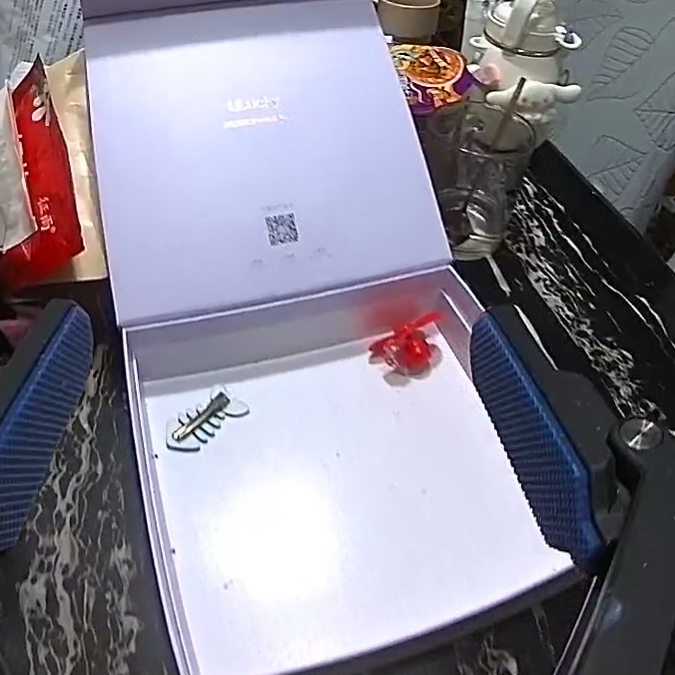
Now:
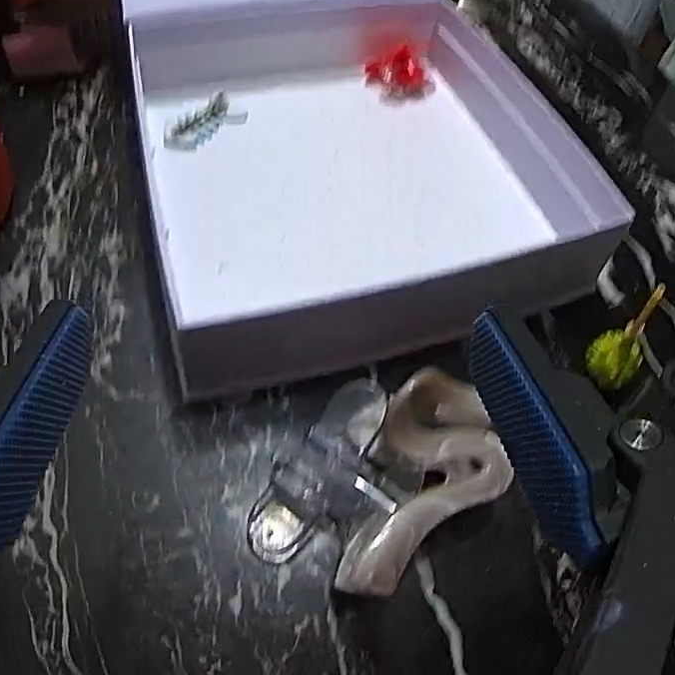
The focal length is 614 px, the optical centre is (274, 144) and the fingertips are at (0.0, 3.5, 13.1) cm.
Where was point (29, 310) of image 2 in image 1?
[49, 618]
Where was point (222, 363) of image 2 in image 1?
out of view
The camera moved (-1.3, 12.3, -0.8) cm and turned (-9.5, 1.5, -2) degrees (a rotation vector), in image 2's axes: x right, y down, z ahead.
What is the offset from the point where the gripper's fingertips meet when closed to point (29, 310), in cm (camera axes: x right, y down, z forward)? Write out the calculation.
Same point in image 1: (49, 618)
Lens distortion: too large to triangulate
Depth by eye ≈ 27.9 cm
Right of the camera ≈ -12.1 cm
Down from the camera ≈ 8.2 cm
From the fingertips = (right, down, depth) - fingertips = (-12.1, 8.2, 27.9) - (0.0, 3.5, 13.1) = (-12.1, 4.7, 14.8) cm
Between the fingers? no
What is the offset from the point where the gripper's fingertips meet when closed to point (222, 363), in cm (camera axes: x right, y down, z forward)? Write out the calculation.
Same point in image 1: out of view, so can't triangulate
Depth by eye ≈ 23.6 cm
Right of the camera ≈ -2.1 cm
Down from the camera ≈ 8.9 cm
From the fingertips = (right, down, depth) - fingertips = (-2.1, 8.9, 23.6) - (0.0, 3.5, 13.1) = (-2.1, 5.4, 10.5) cm
Between the fingers? no
